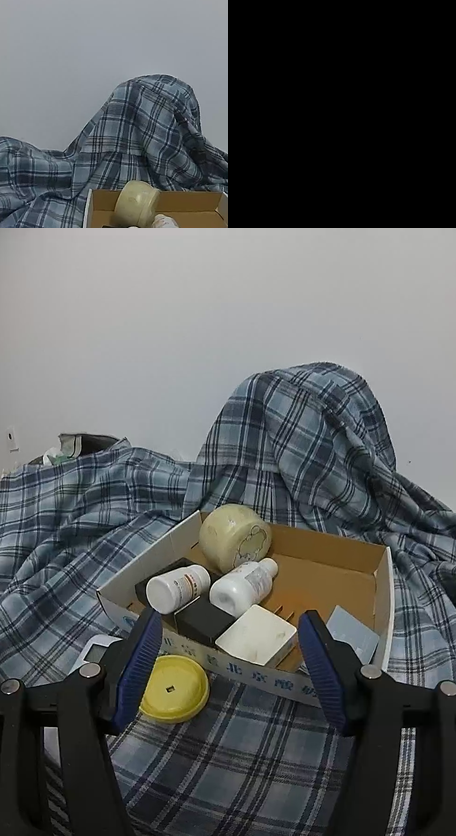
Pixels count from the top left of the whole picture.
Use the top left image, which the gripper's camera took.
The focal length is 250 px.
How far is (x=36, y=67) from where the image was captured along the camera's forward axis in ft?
1.757

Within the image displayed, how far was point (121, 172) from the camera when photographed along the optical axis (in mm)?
418

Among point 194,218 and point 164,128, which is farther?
point 164,128

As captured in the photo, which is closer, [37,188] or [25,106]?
[37,188]

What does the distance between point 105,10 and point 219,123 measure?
403mm

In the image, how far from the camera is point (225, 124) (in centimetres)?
61.8

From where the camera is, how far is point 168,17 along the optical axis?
1.827 feet

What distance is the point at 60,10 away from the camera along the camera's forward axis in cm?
52.3

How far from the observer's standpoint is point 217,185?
0.447 m

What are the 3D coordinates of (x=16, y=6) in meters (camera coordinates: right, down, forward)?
(-0.221, -0.262, 0.507)

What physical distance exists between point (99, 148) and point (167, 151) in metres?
0.123

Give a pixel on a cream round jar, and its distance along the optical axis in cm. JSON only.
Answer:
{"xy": [136, 205], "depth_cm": 31.1}

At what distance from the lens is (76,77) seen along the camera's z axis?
1.809ft

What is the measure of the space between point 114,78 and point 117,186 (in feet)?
0.837

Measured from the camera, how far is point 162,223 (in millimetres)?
289

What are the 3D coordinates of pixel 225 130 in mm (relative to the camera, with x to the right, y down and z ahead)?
(304, 36, 621)

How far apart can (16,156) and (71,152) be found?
0.130 meters

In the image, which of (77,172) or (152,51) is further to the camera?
(152,51)
